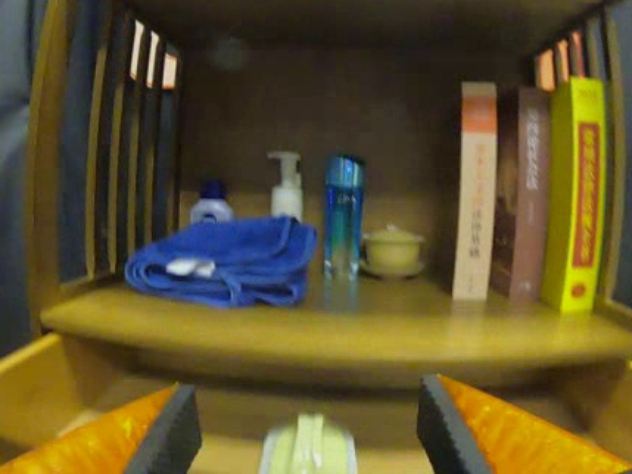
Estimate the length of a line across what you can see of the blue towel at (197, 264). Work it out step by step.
Physical size ~ 20.1 cm
Opposite edges: (125, 268), (309, 259)
Apparent size = sqrt((309 - 125)**2 + (268 - 259)**2) = 184 px
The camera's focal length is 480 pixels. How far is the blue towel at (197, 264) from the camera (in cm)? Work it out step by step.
Depth = focal length * physical size / apparent size = 480 * 20.1 / 184 = 52.4 cm
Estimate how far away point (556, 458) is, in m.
0.084
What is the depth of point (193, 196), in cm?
74.2
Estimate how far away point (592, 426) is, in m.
0.351
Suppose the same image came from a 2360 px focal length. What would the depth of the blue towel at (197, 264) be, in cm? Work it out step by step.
Depth = focal length * physical size / apparent size = 2360 * 20.1 / 184 = 257.8 cm
